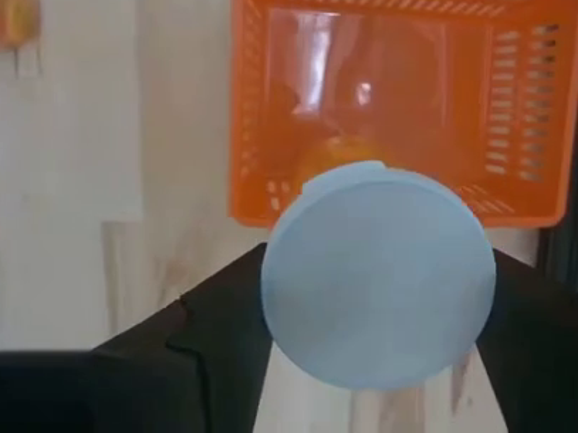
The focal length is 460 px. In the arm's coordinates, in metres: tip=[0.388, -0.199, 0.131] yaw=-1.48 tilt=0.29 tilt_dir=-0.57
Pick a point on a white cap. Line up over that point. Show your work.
White cap: at (378, 274)
Spot straight below the gripper: (372, 260)
Offset right in the picture ≈ -0.002 m
Offset up in the picture ≈ 0.000 m
Picture right, in the arm's axes = (cos(yaw), sin(yaw)) = (cos(-1.48), sin(-1.48)) = (0.091, -0.996)
Picture up, in the arm's axes = (-sin(yaw), cos(yaw)) = (0.996, 0.091)
Move = offset right × picture right + offset up × picture up = -0.002 × (0.091, -0.996) + 0.000 × (0.996, 0.091) = (0.000, 0.002) m
Goal = tip + move = (0.388, -0.199) + (0.000, 0.002) = (0.388, -0.197) m
Distance to move = √(0.000² + 0.002²) = 0.002 m
Lined up already (within 0.02 m)? 0.002 < 0.02, so yes
